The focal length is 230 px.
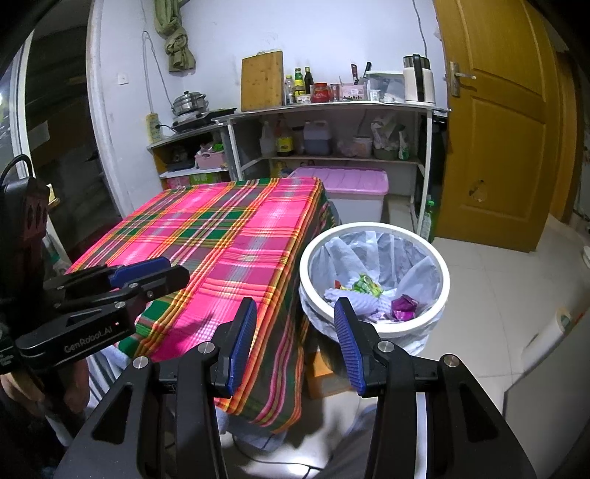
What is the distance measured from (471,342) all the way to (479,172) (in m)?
0.834

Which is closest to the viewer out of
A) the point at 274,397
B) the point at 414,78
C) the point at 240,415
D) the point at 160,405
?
the point at 160,405

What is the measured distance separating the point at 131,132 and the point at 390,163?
1.770 m

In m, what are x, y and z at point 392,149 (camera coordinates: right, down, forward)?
(0.557, -0.556, 1.106)

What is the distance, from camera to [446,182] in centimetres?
94.9

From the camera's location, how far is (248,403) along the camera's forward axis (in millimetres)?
189

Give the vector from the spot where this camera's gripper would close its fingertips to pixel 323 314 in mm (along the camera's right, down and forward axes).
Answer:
(38, 50, 153)

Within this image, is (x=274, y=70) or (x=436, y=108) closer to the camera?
(x=436, y=108)

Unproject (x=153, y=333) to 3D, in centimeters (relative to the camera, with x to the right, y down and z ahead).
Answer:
(-17.4, 10.7, 22.9)

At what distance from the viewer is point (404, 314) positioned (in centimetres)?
32.9

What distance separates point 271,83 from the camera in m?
1.201

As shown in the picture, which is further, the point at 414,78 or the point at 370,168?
the point at 370,168

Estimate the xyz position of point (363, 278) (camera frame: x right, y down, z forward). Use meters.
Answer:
(0.120, 0.053, 0.376)

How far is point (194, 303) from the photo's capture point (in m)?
0.272

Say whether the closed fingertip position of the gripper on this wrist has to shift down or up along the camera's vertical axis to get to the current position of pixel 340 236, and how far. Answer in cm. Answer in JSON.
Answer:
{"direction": "up", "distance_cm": 5.8}

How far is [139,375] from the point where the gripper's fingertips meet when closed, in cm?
9.2

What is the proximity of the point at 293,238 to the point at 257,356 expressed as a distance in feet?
0.669

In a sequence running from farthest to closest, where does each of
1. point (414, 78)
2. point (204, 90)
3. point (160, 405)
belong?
1. point (204, 90)
2. point (414, 78)
3. point (160, 405)

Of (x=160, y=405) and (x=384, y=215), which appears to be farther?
(x=384, y=215)

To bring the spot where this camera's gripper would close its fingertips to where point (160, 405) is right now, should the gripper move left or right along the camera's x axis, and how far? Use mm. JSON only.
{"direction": "left", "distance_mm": 50}

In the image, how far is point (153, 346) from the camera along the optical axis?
0.690 feet

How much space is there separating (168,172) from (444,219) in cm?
186.7

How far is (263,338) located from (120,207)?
1.663m

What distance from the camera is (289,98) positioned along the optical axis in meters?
1.252

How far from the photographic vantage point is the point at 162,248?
401 millimetres

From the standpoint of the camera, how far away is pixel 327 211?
623 millimetres

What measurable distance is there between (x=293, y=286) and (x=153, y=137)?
1.653m
